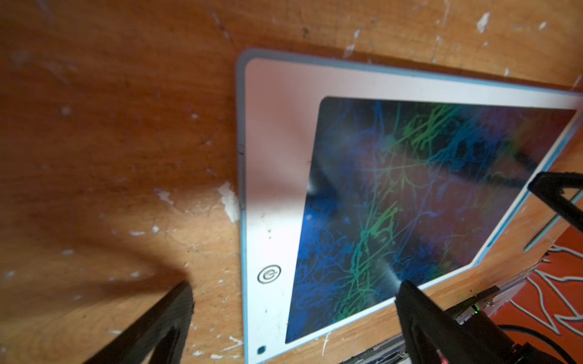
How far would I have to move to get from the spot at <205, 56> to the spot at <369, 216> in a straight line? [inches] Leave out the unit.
4.3
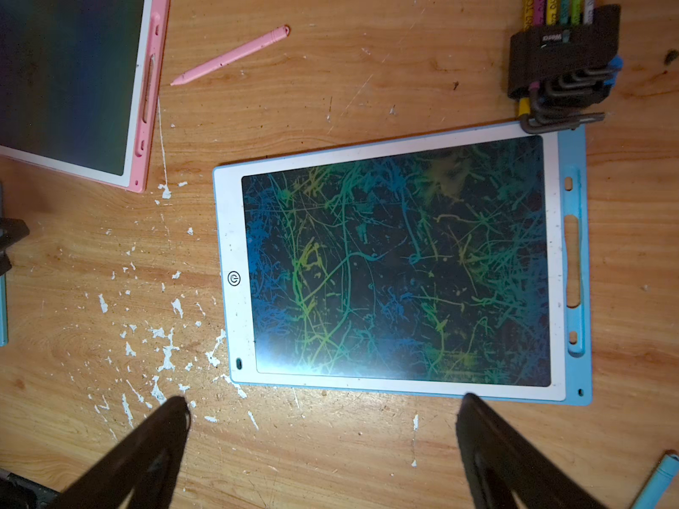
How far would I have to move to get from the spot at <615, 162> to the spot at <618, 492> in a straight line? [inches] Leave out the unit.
8.3
